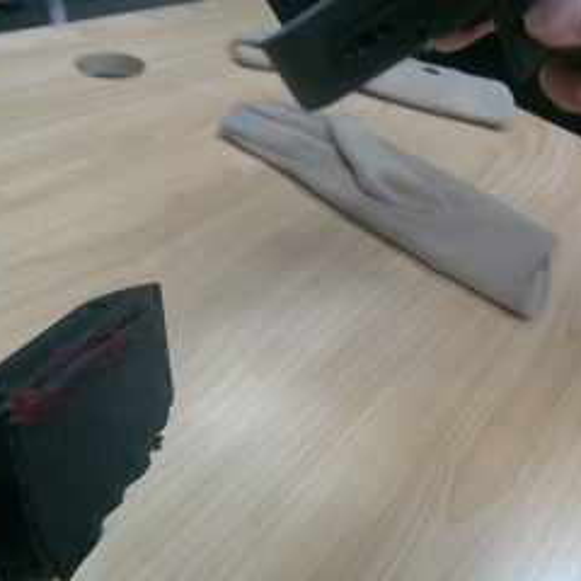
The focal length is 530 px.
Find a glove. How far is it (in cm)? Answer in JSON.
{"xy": [441, 219], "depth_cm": 32.1}
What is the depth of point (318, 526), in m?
0.189
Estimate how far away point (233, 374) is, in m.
0.229
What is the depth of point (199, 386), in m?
0.221
